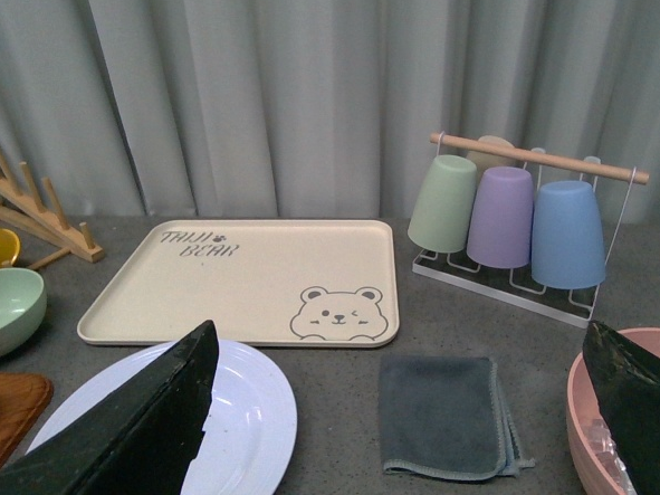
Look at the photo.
From the viewpoint of this photo, the grey cloth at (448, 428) is forty centimetres away.
Lining the jaws up with the grey cloth requires a translation of eight centimetres to the right and twenty-eight centimetres down.
